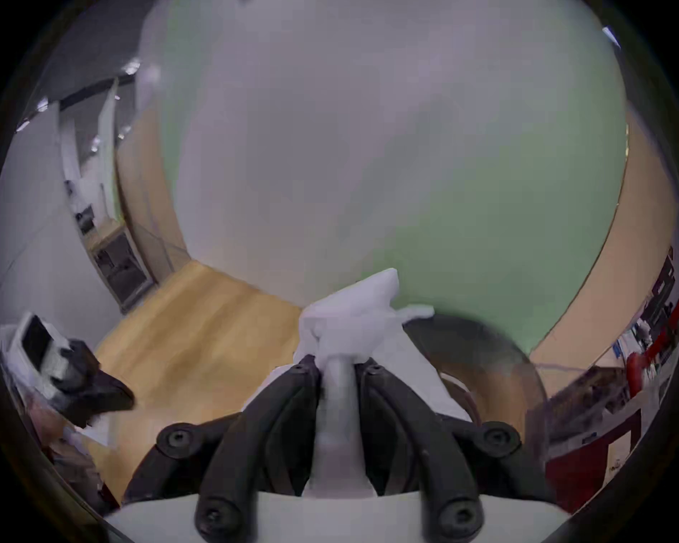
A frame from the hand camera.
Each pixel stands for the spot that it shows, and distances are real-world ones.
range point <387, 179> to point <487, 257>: 0.21 meters
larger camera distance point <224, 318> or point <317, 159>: Point <224, 318>
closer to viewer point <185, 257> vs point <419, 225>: Point <419, 225>
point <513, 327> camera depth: 0.32 meters
